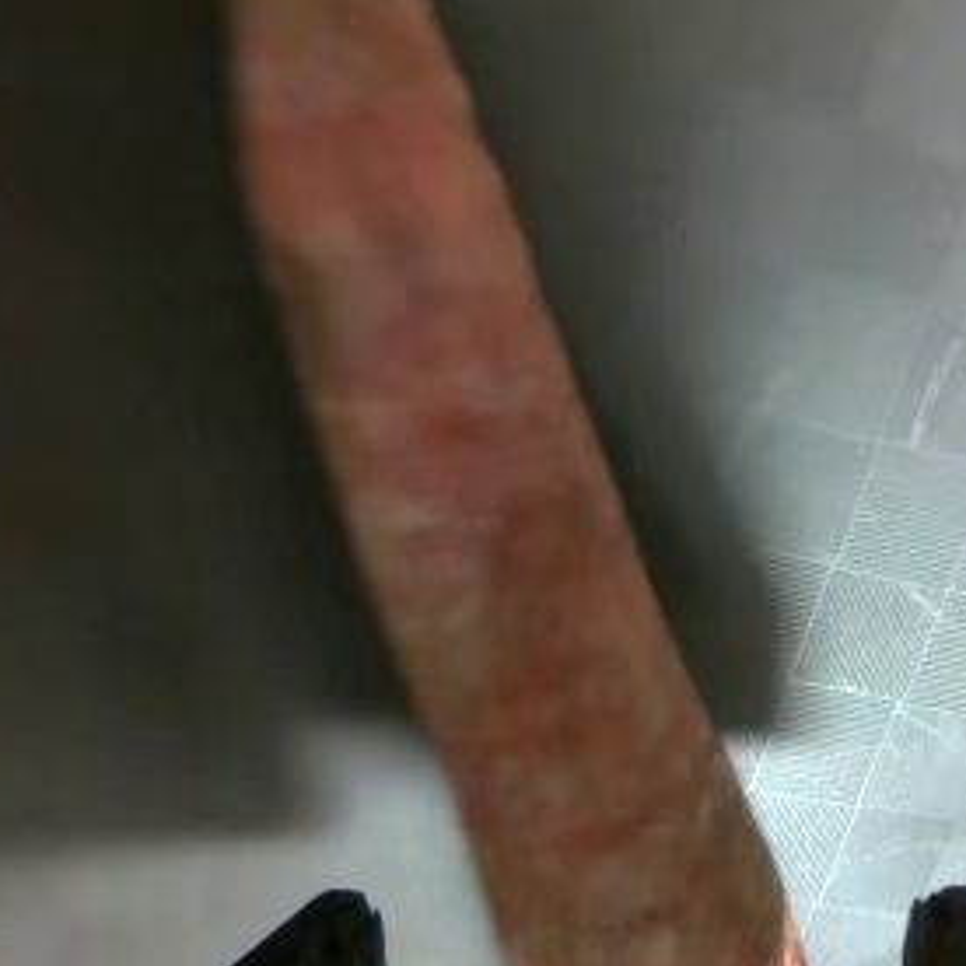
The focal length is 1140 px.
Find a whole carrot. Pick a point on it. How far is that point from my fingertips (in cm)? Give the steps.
Where the fingertips would meet: pixel (626, 947), depth ≈ 9.5 cm
Whole carrot: pixel (642, 911), depth ≈ 8.7 cm
Forward = object depth - fingertip depth = 8.7 - 9.5 = -0.8 cm
Right of the fingertips ≈ 0.1 cm
Down from the fingertips ≈ -0.6 cm
Total distance = √(forward² + right² + down²) = √((-0.8)² + 0.1² + (-0.6)²) = 1.0 cm
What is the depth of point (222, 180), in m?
0.09
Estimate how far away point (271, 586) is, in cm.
9.9
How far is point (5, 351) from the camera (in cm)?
8.8
